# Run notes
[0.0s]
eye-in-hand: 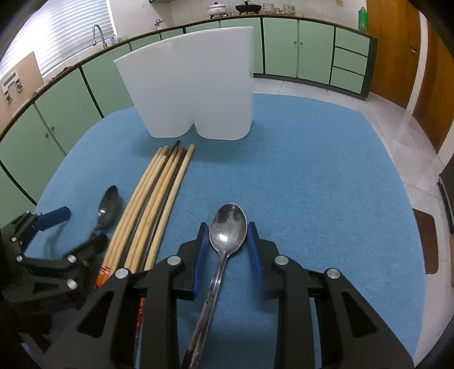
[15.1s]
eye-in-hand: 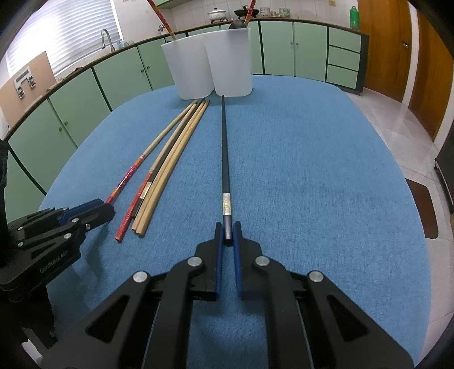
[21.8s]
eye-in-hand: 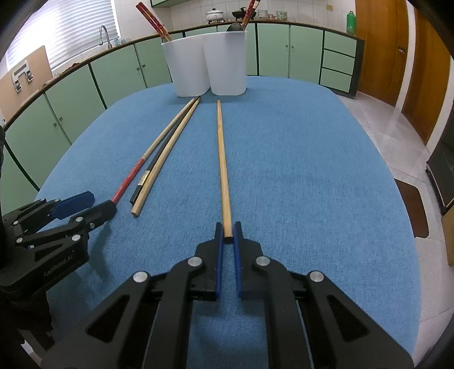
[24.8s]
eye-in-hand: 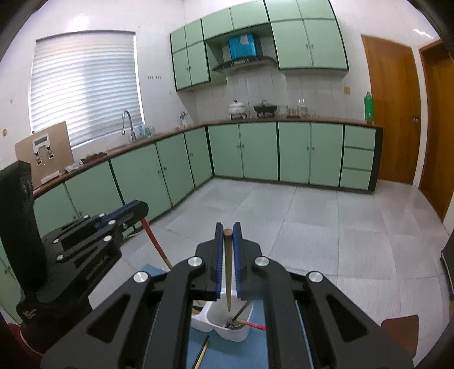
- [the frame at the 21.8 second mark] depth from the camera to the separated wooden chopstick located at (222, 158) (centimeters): 17.0
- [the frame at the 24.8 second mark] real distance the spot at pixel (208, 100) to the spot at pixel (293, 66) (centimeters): 152.8
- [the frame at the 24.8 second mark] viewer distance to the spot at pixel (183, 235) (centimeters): 139.8
